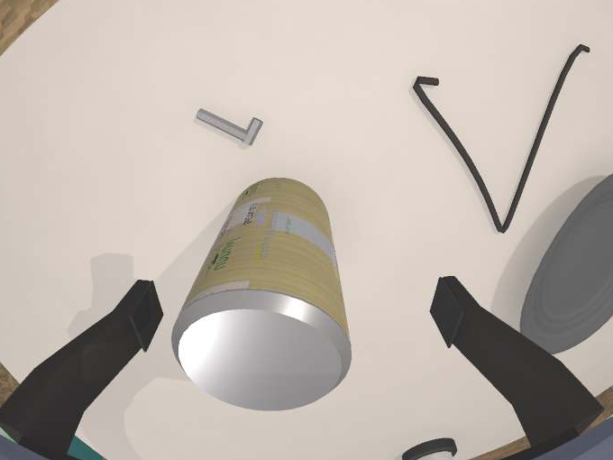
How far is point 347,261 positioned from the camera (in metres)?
0.225

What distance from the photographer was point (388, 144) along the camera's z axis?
0.187 metres

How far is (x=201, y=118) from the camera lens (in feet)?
0.565

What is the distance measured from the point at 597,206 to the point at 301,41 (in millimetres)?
287

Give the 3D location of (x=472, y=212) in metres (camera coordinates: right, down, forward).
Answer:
(0.123, -0.013, 0.208)

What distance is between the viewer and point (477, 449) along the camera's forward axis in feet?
1.372

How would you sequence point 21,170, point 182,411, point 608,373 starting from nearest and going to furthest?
point 21,170 < point 182,411 < point 608,373

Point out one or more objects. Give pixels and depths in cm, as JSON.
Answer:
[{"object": "hex key", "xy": [232, 127], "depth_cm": 17.6}, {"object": "plate", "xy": [580, 272], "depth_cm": 23.4}, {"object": "can", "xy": [268, 304], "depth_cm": 8.9}]

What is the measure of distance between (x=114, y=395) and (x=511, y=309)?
48.1 centimetres

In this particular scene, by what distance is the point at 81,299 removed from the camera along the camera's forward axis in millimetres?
245

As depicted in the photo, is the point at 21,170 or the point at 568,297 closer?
the point at 21,170

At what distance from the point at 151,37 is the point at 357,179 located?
162 mm

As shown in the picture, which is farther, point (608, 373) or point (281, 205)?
point (608, 373)

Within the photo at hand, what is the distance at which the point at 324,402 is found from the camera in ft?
1.008

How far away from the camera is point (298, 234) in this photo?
0.422ft

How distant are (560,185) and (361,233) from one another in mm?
177

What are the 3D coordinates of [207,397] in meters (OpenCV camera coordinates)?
(-0.110, 0.189, 0.306)

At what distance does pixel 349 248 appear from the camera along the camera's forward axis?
0.722 ft
